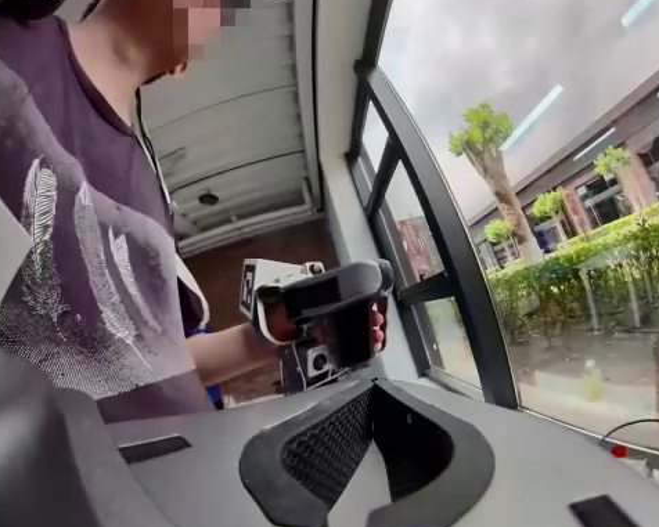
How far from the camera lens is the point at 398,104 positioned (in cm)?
83.0

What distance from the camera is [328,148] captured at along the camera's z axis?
162.7 centimetres

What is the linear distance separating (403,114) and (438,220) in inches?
21.61

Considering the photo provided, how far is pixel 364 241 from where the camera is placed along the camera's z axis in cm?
148.2

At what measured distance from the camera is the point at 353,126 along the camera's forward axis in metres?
1.43

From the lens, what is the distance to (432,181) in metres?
0.72

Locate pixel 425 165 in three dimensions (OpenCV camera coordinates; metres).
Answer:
(0.370, -0.402, 0.742)

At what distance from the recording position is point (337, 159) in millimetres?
1707

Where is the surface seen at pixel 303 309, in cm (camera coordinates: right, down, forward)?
(-2.3, 4.0, 18.4)

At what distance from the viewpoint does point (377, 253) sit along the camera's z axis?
145.0 centimetres

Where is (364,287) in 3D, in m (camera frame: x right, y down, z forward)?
(0.026, 0.017, 0.152)

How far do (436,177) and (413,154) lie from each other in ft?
0.47

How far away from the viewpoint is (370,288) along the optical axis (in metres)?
0.15

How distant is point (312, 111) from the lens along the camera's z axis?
1350mm
